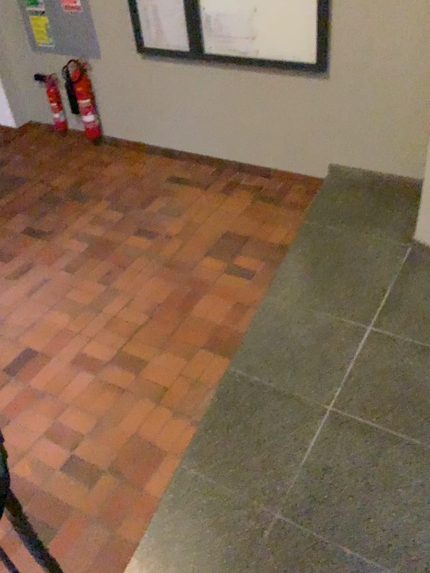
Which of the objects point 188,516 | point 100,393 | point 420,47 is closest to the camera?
point 188,516

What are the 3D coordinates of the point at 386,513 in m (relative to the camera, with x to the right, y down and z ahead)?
(0.64, 0.84, 2.11)

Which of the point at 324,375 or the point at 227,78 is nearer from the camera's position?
the point at 324,375

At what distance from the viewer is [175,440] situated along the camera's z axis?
2615 mm

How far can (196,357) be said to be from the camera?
2.99 meters

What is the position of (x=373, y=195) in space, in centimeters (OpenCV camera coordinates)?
(107, -61, 376)

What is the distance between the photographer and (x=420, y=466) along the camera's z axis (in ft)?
7.31

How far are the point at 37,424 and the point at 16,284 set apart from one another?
3.88 feet

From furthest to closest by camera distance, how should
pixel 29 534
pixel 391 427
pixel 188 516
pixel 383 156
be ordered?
pixel 383 156, pixel 391 427, pixel 188 516, pixel 29 534

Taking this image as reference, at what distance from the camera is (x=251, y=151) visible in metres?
4.26

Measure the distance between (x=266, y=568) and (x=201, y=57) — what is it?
3.29m

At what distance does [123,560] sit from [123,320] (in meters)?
1.39

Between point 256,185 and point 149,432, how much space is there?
7.36 ft

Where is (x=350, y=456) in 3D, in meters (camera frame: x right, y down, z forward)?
(0.55, 0.69, 2.30)

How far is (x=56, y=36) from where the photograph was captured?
4.72m

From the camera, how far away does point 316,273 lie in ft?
10.4

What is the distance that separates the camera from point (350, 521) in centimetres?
210

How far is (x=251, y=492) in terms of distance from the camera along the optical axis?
7.27 ft

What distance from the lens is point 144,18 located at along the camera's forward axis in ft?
13.2

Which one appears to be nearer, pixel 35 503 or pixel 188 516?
pixel 188 516

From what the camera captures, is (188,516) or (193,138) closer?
(188,516)

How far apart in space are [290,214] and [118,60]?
6.22ft

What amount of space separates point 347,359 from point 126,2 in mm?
3051
